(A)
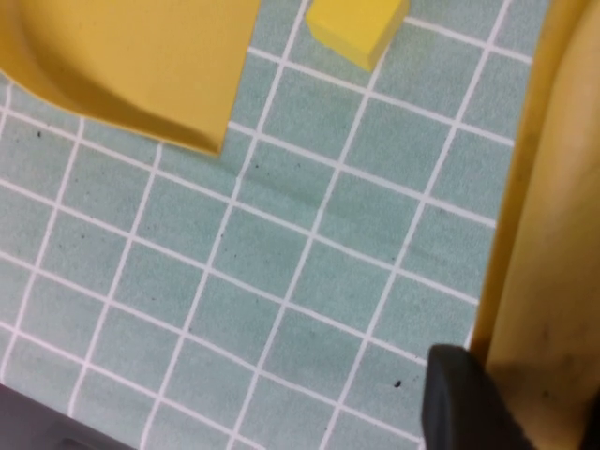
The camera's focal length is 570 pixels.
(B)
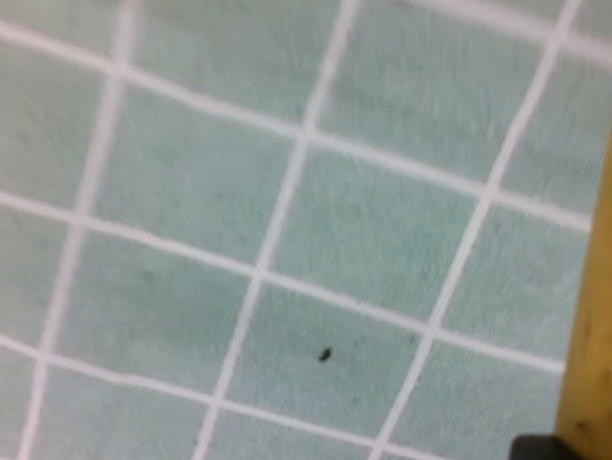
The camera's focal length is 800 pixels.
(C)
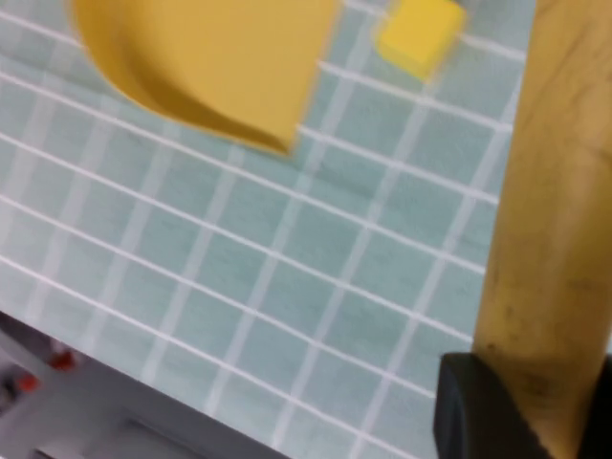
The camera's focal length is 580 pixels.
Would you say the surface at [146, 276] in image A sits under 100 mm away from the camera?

no

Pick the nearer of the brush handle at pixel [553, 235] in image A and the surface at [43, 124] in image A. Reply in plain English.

The brush handle at pixel [553, 235] in image A, I think.

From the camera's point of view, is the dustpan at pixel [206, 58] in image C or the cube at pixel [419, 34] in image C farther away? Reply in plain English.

That would be the dustpan.

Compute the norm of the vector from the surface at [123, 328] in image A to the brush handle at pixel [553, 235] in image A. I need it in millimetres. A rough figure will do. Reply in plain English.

Roughly 285 mm in a straight line.

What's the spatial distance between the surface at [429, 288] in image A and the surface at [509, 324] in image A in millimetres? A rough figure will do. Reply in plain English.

It comes to 207 mm.

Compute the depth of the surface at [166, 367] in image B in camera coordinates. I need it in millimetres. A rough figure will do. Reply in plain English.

Maybe 222 mm.

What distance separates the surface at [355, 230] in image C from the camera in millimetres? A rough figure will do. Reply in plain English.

That's 353 mm.

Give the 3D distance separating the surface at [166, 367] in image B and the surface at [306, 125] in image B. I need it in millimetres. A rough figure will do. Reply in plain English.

77 mm or so.

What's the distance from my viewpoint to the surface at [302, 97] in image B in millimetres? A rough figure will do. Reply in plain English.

About 199 mm from the camera.

